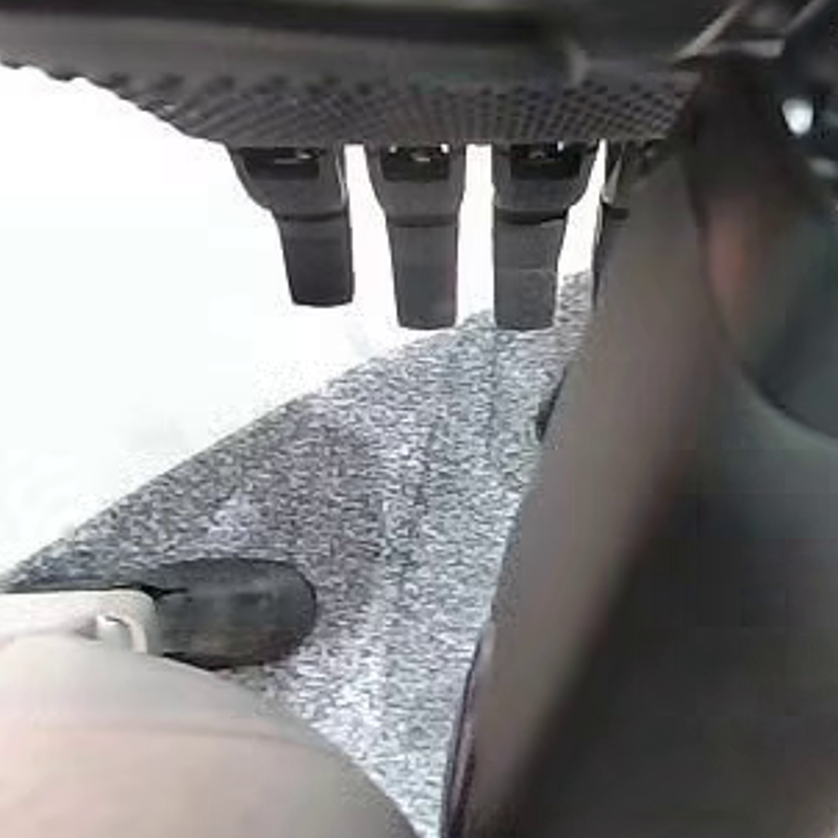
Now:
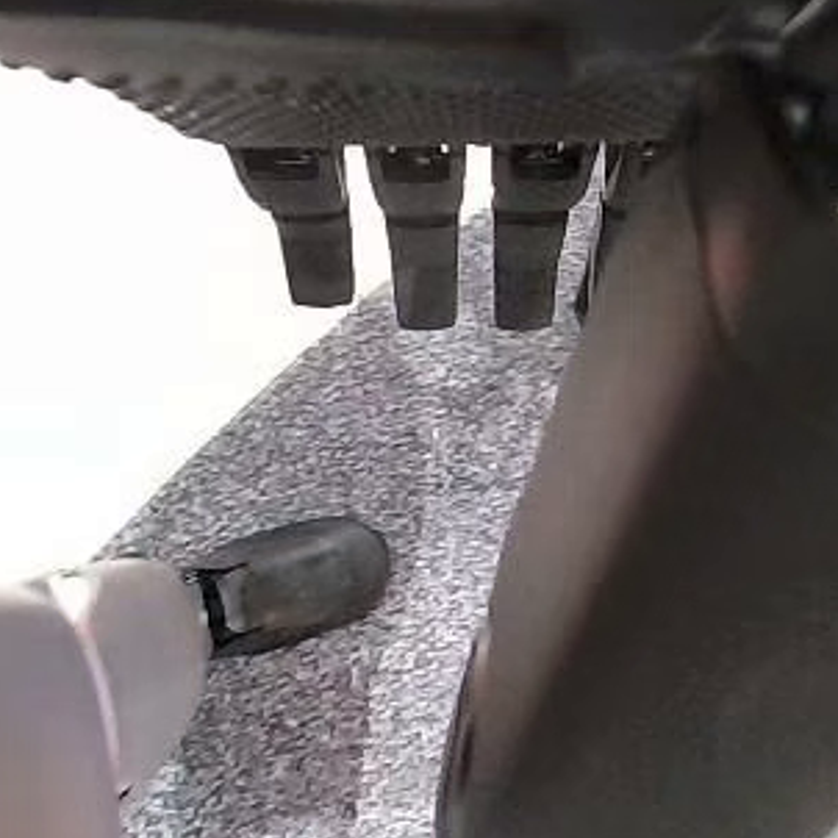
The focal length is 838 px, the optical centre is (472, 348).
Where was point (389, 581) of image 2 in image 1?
[310, 633]
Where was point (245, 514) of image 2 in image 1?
[195, 540]
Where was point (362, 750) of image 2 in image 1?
hidden
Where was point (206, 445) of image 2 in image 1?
[177, 467]
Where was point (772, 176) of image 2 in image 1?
on the gripper
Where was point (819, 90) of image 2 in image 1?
on the gripper
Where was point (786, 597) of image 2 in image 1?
on the gripper
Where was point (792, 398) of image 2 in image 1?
on the gripper
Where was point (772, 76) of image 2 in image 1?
on the gripper
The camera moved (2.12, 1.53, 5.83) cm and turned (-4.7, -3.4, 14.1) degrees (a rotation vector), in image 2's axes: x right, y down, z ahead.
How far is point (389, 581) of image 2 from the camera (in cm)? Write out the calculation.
In image 1: (310, 633)
Lens distortion: small
Without the rotation = (310, 633) rotated by (4.7, 3.4, -14.1) degrees = (427, 581)
Disparity in x = 427 - 389 = 38 px
Pixels from centre = 427 - 472 = -45 px
Depth = (focal length * move right - pixels from centre * move ahead) / disparity = (838 * 2.12 - (-45) * 5.83) / 38 = (1776.56 - (-262.35)) / 38 = 2038.91 / 38 = 53.7 cm
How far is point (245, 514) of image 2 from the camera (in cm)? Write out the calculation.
In image 1: (195, 540)
Lens distortion: small
Without the rotation = (195, 540) rotated by (4.7, 3.4, -14.1) degrees = (298, 520)
Disparity in x = 298 - 245 = 53 px
Pixels from centre = 298 - 472 = -174 px
Depth = (focal length * move right - pixels from centre * move ahead) / disparity = (838 * 2.12 - (-174) * 5.83) / 53 = (1776.56 - (-1014.42)) / 53 = 2790.98 / 53 = 52.7 cm
